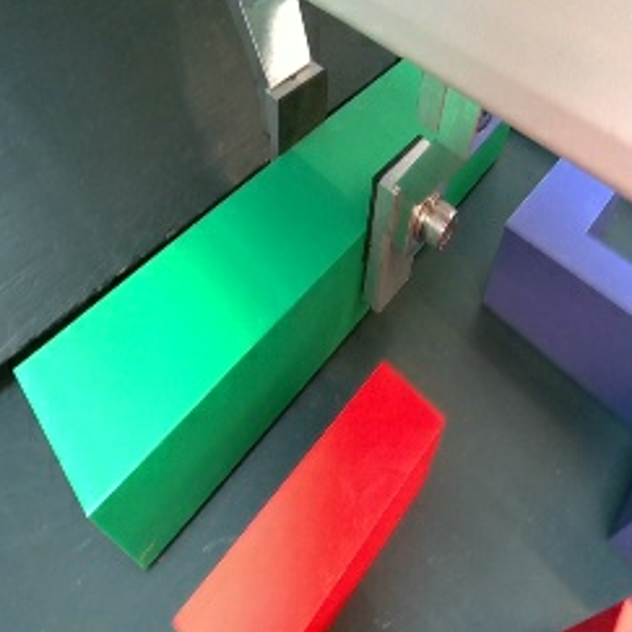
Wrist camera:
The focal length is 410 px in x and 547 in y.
**Depth-wise, the point at 276,126 or the point at 407,435: which comes first?**
the point at 407,435

**Is the point at 89,279 or the point at 628,487 the nearer one?**
the point at 628,487

**what is distance of the point at 79,269 to the camera**
14.8 cm

**How far does the camera sit from the point at 318,201?**
14.2 cm

